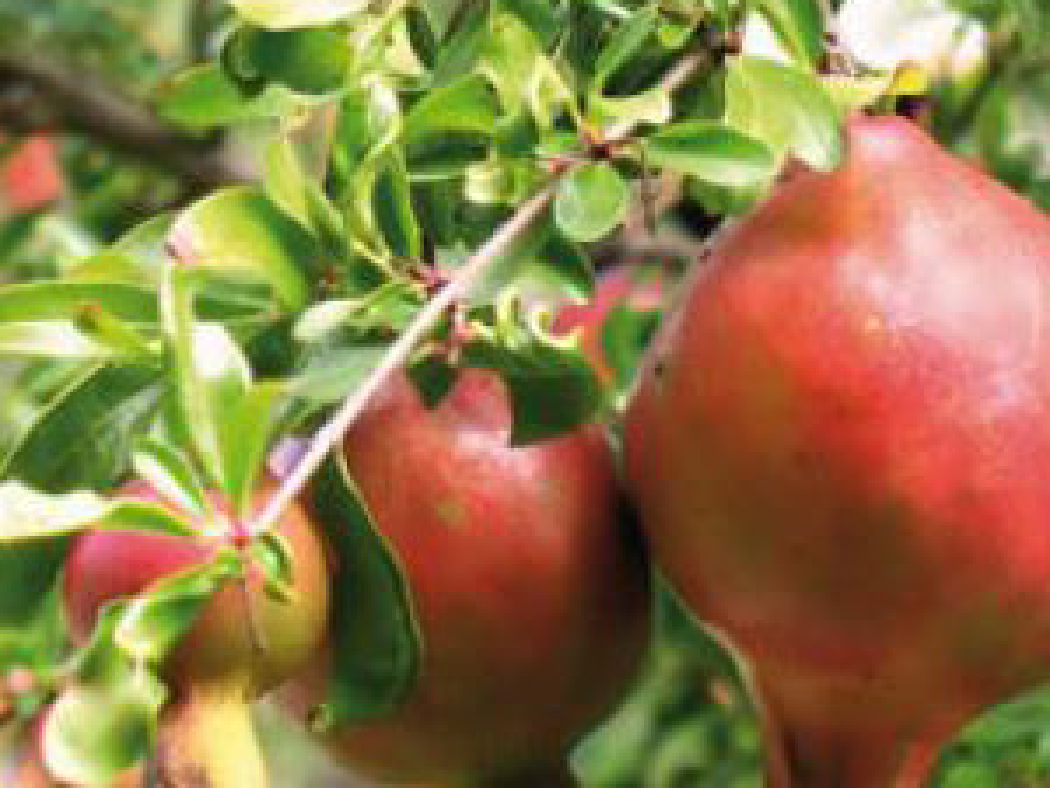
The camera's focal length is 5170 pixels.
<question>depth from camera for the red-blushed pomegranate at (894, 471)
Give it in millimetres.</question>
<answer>702</answer>
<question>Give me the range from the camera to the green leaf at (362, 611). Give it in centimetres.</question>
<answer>73.0</answer>
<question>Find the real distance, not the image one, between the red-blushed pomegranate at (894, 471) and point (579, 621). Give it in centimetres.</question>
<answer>8.0</answer>
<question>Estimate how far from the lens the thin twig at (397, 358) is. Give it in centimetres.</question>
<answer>69.9</answer>
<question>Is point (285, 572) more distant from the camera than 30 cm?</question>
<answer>Yep</answer>
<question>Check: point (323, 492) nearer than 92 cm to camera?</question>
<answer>Yep</answer>
